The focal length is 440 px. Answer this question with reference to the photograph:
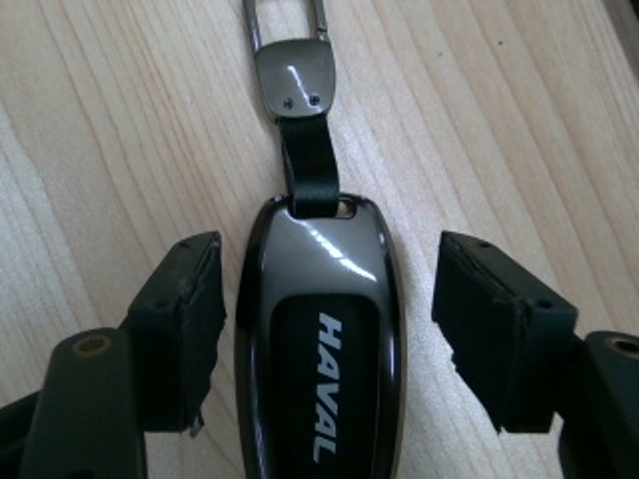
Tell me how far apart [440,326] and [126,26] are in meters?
0.111

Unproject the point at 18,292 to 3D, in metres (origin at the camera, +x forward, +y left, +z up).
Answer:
(0.109, 0.079, -0.014)

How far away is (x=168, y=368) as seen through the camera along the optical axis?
0.067 metres

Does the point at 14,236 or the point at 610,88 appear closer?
the point at 14,236

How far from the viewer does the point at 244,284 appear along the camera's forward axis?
10.1cm

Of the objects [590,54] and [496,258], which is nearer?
[496,258]

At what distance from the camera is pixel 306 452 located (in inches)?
4.03

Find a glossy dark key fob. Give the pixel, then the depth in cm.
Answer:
(322, 338), 10.1 cm

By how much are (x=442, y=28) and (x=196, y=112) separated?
0.241 feet

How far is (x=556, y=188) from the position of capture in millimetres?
129

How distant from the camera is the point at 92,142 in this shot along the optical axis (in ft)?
0.367

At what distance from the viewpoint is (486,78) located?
12.7 cm

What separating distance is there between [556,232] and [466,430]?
0.062m

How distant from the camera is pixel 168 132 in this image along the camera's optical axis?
0.115 metres

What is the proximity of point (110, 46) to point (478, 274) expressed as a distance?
108mm

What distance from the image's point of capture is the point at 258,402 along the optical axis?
0.327 feet

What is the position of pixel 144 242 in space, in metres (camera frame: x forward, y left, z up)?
(0.113, 0.047, -0.001)

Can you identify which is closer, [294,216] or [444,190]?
[294,216]
